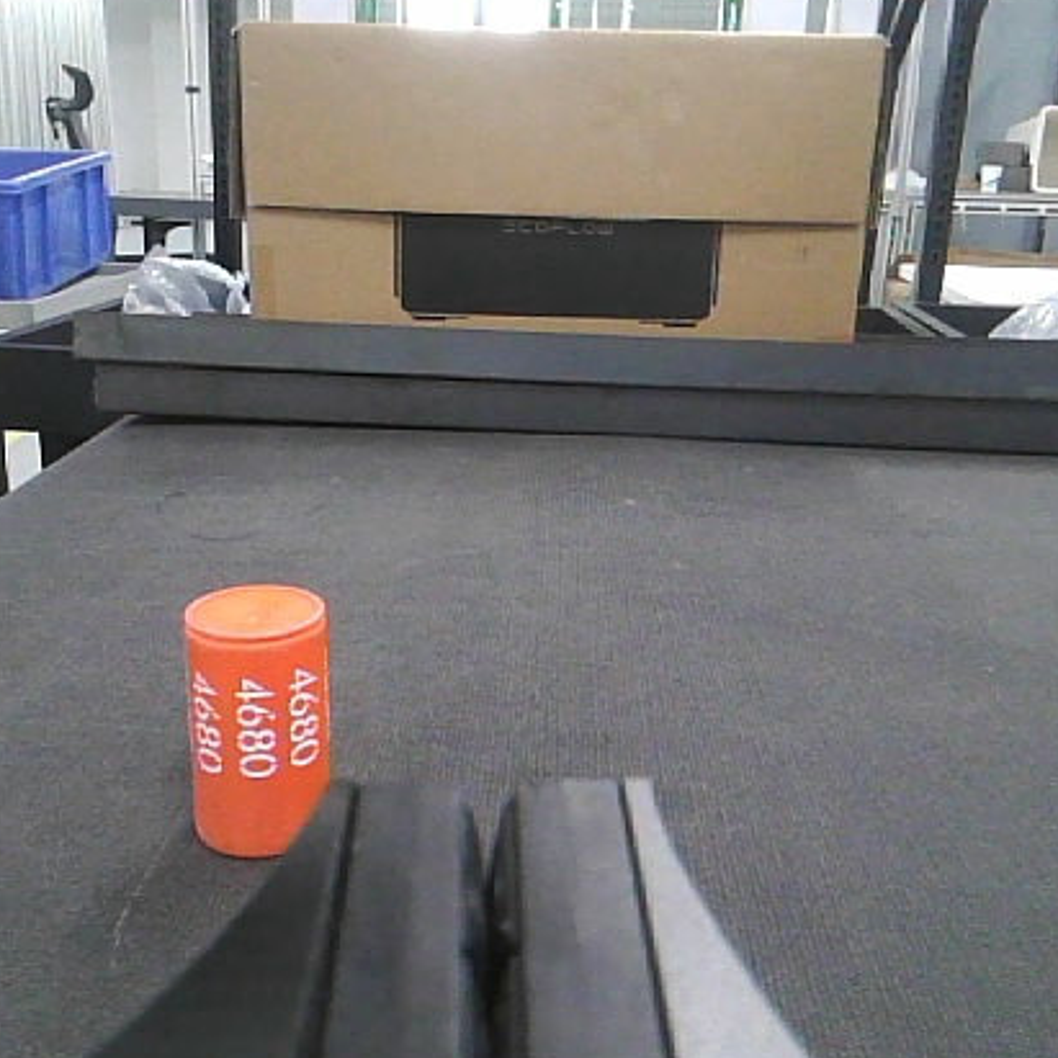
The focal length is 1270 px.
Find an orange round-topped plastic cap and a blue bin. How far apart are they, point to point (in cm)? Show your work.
Orange round-topped plastic cap: at (250, 611), depth ≈ 41.7 cm
Blue bin: at (27, 209), depth ≈ 159.3 cm
Difference across the image ≈ 61.8 cm
Depth difference = 159.3 - 41.7 = 117.6 cm
Distance = √(difference across the image² + depth difference²) = √(61.8² + 117.6²) = 132.8 cm
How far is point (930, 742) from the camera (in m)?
0.50
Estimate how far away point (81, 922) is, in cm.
38.6
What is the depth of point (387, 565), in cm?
68.7
